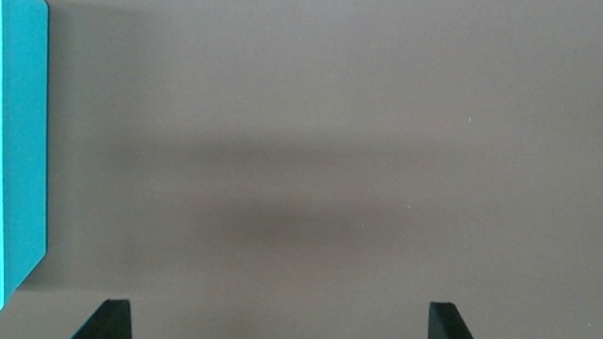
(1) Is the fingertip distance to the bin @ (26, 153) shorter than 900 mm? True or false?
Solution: True
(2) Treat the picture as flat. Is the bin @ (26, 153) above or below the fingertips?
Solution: Above
